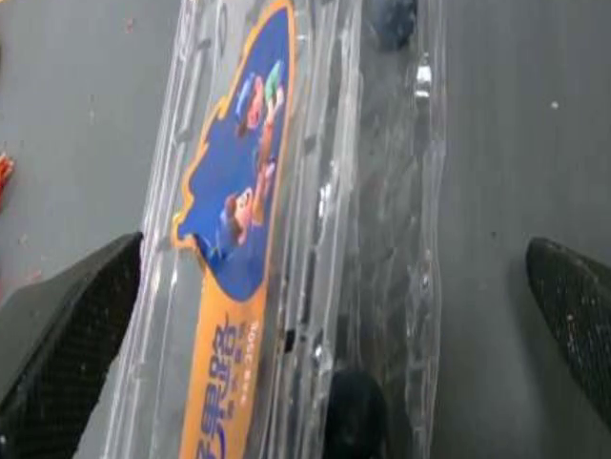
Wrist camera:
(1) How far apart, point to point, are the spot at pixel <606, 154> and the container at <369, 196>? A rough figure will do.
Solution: 3 inches
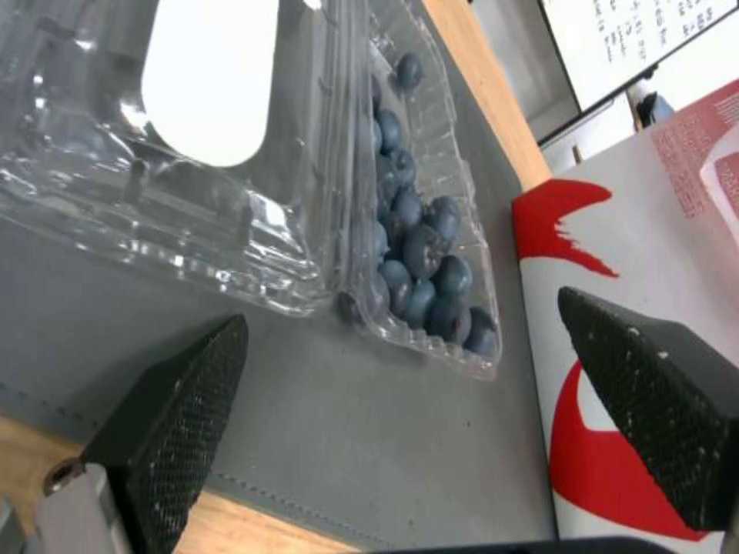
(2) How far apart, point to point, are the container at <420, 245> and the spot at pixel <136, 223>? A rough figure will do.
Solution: 4 inches
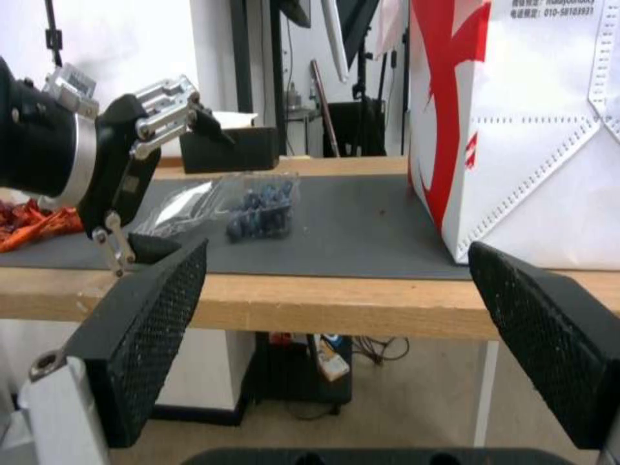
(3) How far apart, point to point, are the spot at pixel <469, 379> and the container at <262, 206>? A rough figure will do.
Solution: 51 inches
